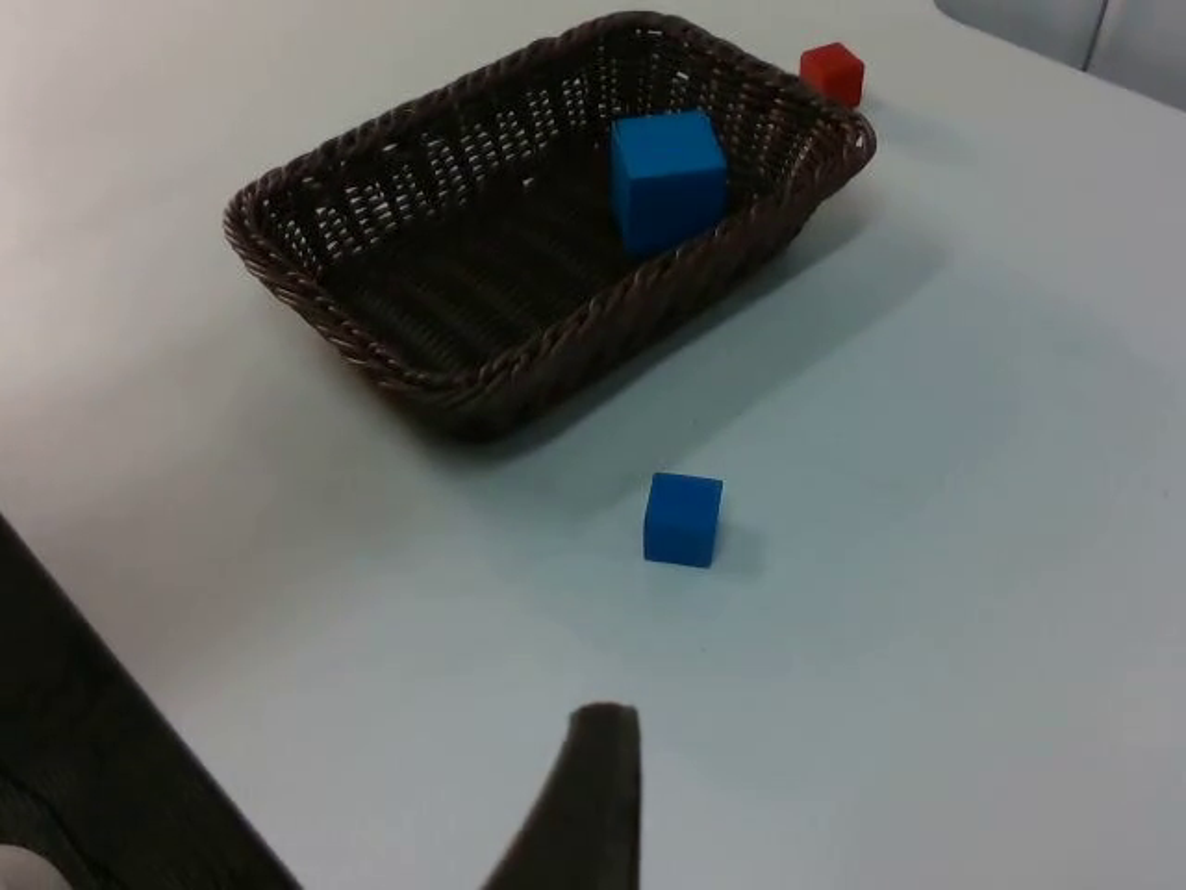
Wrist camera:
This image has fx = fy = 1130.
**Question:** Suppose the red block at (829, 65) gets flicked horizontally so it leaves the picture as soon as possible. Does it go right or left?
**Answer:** right

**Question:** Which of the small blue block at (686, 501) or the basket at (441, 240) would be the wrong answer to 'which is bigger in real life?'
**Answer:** the small blue block

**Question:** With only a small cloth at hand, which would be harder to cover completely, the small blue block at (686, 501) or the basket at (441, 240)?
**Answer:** the basket

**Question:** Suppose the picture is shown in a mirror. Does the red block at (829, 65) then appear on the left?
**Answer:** yes

